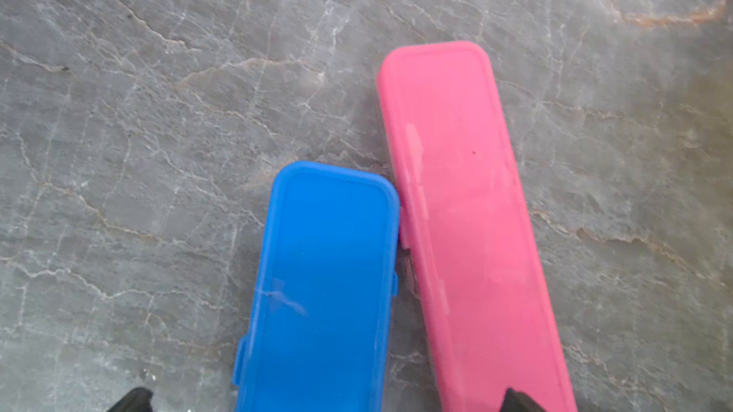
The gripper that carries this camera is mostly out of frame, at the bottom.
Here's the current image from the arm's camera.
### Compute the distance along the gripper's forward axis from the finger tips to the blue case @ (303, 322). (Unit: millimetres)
19 mm

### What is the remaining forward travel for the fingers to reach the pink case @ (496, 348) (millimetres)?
29 mm

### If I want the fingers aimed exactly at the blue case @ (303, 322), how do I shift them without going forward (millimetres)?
7 mm left; 10 mm up

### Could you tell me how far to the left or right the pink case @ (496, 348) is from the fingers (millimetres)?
61 mm right

